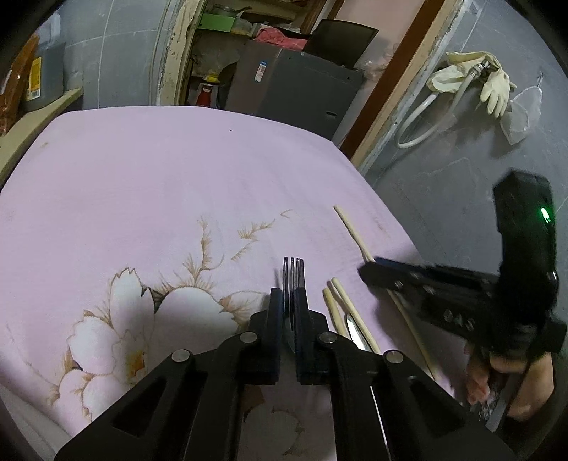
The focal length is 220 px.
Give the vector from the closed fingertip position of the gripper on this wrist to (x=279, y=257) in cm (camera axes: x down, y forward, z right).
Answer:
(-2.2, 2.2, -0.4)

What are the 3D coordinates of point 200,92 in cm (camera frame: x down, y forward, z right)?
(-97.7, 112.4, -56.5)

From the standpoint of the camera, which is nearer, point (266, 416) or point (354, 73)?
point (266, 416)

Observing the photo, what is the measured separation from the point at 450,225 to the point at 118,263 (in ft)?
2.76

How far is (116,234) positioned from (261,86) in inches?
36.80

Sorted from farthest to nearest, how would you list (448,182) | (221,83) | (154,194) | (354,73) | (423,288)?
(221,83) > (354,73) > (448,182) > (154,194) > (423,288)

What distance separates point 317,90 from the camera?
0.83 m

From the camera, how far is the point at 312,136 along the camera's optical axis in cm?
32.1

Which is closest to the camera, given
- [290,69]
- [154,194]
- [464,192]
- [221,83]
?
[154,194]

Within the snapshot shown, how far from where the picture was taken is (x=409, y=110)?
59.6cm

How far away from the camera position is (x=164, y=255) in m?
0.12

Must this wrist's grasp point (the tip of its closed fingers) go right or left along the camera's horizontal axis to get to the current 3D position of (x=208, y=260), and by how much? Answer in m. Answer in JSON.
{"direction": "left", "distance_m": 0.048}

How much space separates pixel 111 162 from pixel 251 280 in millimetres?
164

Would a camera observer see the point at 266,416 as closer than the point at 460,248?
Yes

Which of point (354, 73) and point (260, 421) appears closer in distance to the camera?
point (260, 421)

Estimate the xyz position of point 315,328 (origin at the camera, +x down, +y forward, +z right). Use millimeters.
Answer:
(39, 90, 13)

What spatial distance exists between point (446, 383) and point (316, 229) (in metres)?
0.19

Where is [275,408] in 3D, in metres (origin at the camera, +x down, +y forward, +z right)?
(0.090, 0.091, -0.005)

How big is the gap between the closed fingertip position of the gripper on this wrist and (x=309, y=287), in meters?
0.02

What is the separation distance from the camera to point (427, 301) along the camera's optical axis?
104mm

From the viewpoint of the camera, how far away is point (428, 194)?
665mm

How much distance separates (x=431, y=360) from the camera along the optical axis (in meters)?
0.14

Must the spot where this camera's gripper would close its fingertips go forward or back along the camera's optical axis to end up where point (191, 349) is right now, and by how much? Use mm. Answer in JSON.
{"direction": "back", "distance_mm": 36}

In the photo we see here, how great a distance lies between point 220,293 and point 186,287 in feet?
0.07

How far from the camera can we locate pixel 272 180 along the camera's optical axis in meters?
0.20

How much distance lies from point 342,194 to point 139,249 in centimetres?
20.5

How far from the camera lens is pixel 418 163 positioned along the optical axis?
2.239 ft
